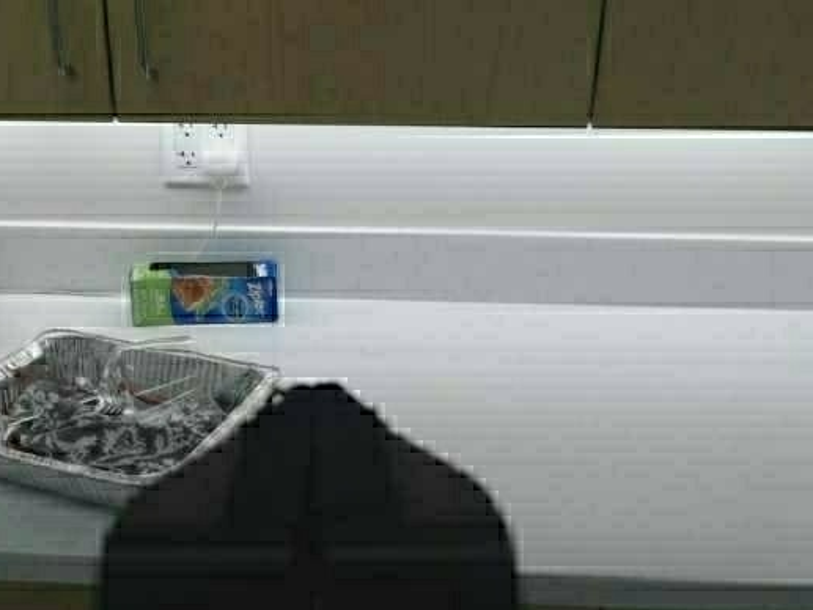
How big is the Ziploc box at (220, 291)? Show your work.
True size ≈ 17.0 cm
Edge pixels: (131, 295), (276, 290)
Size in pixels = sqrt((276 - 131)^2 + (295 - 290)^2) = 145 px
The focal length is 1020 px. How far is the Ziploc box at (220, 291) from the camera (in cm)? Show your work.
Depth = focal length * true size / size in pixels = 1020 * 17.0 / 145 = 119.6 cm
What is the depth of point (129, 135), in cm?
119.7
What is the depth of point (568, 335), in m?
1.168
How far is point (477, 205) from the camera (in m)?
1.214
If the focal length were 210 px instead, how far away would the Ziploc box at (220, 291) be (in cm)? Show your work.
Depth = focal length * true size / size in pixels = 210 * 17.0 / 145 = 24.6 cm
